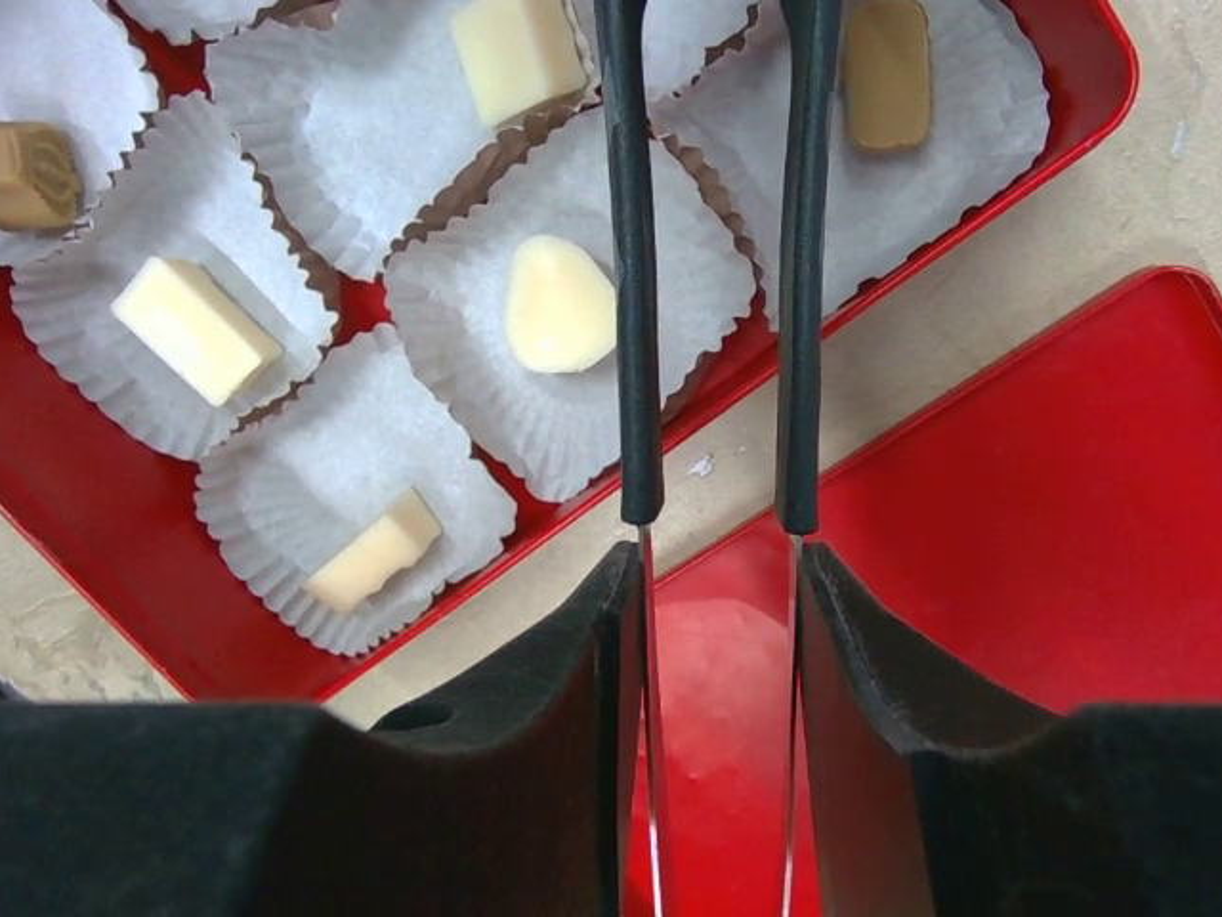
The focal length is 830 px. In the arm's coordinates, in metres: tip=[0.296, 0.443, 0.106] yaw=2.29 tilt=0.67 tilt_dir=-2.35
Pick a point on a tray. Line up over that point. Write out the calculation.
Tray: at (94, 495)
Spot straight below the gripper: (743, 455)
Error right in the picture ≈ -0.160 m
Error up in the picture ≈ -0.002 m
Picture right, in the arm's axes = (cos(yaw), sin(yaw)) = (cos(2.29), sin(2.29)) = (-0.659, 0.752)
Picture up, in the arm's axes = (-sin(yaw), cos(yaw)) = (-0.752, -0.659)
Move = error right × picture right + error up × picture up = -0.160 × (-0.659, 0.752) + (-0.002) × (-0.752, -0.659) = (0.107, -0.119) m
New position = tip + move = (0.296, 0.443) + (0.107, -0.119) = (0.403, 0.324) m
Distance to move = √(0.107² + (-0.119)²) = 0.160 m
Lined up already (within 0.02 m)? 0.160 ≥ 0.02, so no
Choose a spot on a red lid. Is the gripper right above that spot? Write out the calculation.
Red lid: at (1083, 520)
Spot straight below the gripper: (743, 455)
Error right in the picture ≈ 0.097 m
Error up in the picture ≈ -0.017 m
Picture right, in the arm's axes = (cos(yaw), sin(yaw)) = (cos(2.29), sin(2.29)) = (-0.659, 0.752)
Picture up, in the arm's axes = (-sin(yaw), cos(yaw)) = (-0.752, -0.659)
Move = error right × picture right + error up × picture up = 0.097 × (-0.659, 0.752) + (-0.017) × (-0.752, -0.659) = (-0.051, 0.084) m
New position = tip + move = (0.296, 0.443) + (-0.051, 0.084) = (0.245, 0.527) m
Distance to move = √((-0.051)² + 0.084²) = 0.098 m
Lined up (within 0.02 m)? 0.098 ≥ 0.02, so no
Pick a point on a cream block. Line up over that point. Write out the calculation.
Cream block: at (392, 543)
Spot straight below the gripper: (743, 455)
Error right in the picture ≈ -0.094 m
Error up in the picture ≈ -0.020 m
Picture right, in the arm's axes = (cos(yaw), sin(yaw)) = (cos(2.29), sin(2.29)) = (-0.659, 0.752)
Picture up, in the arm's axes = (-sin(yaw), cos(yaw)) = (-0.752, -0.659)
Move = error right × picture right + error up × picture up = -0.094 × (-0.659, 0.752) + (-0.020) × (-0.752, -0.659) = (0.077, -0.058) m
New position = tip + move = (0.296, 0.443) + (0.077, -0.058) = (0.373, 0.385) m
Distance to move = √(0.077² + (-0.058)²) = 0.096 m
Lined up already (within 0.02 m)? 0.096 ≥ 0.02, so no
